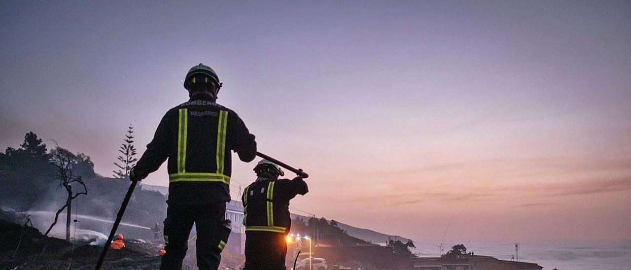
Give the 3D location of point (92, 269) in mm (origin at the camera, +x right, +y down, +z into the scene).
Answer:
(-7458, 4491, 14258)

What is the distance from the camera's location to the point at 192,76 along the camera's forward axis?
4859 millimetres

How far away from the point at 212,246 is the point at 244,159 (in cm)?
100

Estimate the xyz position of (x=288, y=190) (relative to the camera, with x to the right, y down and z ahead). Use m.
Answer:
(-0.40, 0.82, 6.28)

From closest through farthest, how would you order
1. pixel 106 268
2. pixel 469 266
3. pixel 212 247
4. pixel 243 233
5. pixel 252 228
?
pixel 212 247
pixel 252 228
pixel 106 268
pixel 243 233
pixel 469 266

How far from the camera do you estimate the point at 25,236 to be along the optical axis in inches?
995

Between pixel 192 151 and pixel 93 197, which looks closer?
pixel 192 151

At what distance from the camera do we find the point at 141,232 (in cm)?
6594

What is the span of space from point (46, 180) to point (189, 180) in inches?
3135

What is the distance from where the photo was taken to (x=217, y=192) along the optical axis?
436 centimetres

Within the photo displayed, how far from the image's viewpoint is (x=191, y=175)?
4.34 m

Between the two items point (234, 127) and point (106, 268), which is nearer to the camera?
point (234, 127)

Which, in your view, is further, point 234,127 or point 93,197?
point 93,197

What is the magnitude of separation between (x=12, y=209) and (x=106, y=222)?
1272 centimetres

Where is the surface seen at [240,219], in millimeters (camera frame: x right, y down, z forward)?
(-12175, 13772, 69062)

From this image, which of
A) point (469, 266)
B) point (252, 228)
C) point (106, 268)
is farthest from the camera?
point (469, 266)

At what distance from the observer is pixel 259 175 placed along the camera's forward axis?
22.9 ft

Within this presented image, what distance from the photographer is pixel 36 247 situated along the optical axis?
23594 millimetres

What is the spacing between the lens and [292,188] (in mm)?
6238

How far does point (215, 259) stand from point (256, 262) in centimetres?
220

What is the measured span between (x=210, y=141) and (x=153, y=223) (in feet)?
257

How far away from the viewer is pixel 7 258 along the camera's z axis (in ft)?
59.0

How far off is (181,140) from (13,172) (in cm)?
8032
